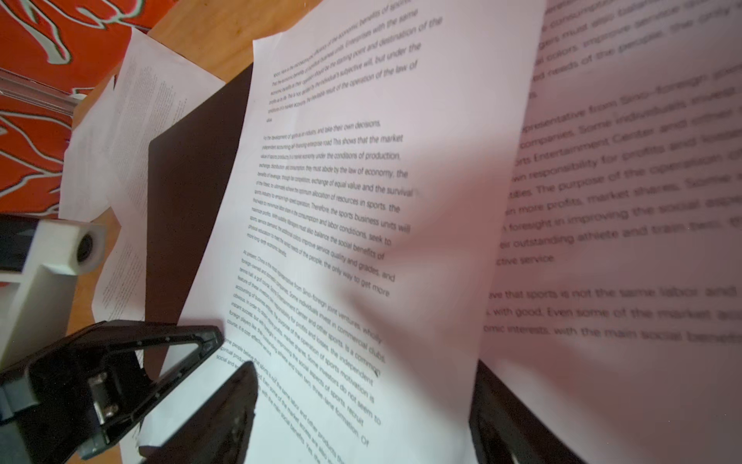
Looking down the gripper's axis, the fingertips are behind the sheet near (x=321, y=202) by 3.1 inches.
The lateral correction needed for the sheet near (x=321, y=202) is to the left.
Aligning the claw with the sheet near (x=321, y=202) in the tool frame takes 0.9 inches left and 1.2 inches up.
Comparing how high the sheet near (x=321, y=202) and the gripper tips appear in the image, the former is higher.
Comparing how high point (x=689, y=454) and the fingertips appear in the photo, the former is lower.
